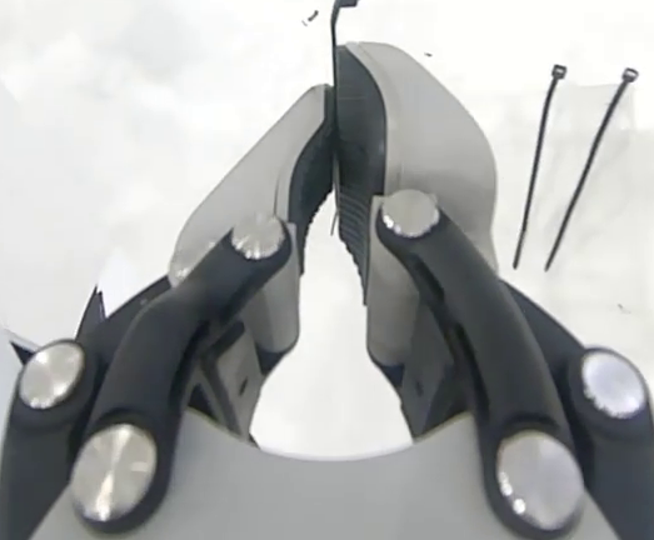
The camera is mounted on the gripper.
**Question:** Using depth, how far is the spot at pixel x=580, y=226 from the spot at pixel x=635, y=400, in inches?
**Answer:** I get 7.4 inches.

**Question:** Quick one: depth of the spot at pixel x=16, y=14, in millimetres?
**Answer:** 437 millimetres, roughly.

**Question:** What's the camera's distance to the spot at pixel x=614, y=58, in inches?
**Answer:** Roughly 8.7 inches from the viewpoint.

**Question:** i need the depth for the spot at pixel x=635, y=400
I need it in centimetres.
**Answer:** I'd say 7.3 centimetres.

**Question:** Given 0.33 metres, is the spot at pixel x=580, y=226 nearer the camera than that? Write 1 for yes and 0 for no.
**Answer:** 1

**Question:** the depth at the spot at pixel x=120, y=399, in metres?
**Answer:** 0.073 metres.

